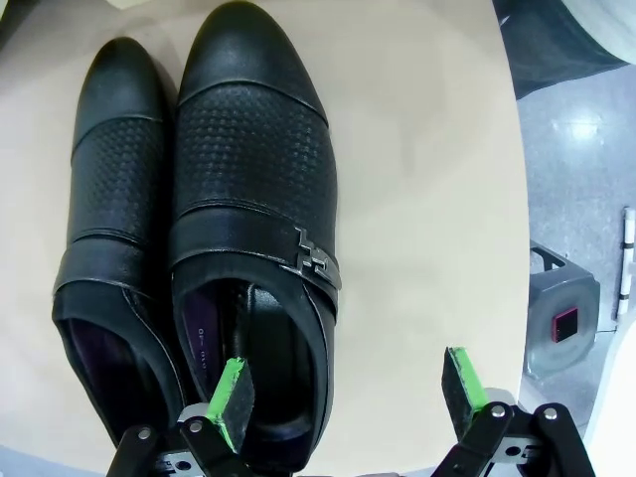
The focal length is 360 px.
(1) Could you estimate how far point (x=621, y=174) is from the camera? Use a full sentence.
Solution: The estimated depth of point (x=621, y=174) from the camera is 1079 millimetres.
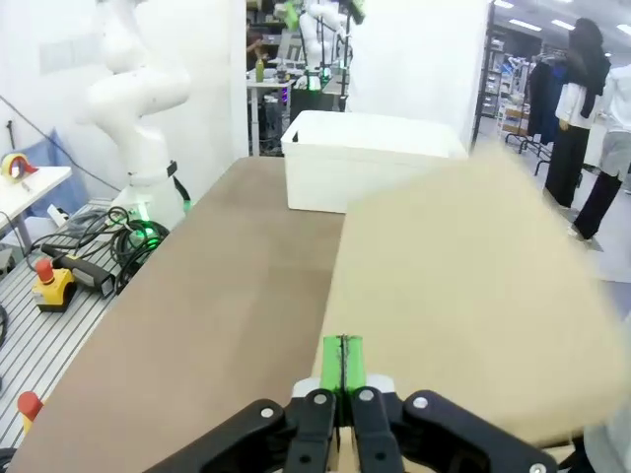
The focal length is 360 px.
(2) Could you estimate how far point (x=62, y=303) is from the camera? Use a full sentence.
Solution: The estimated depth of point (x=62, y=303) from the camera is 598 millimetres.
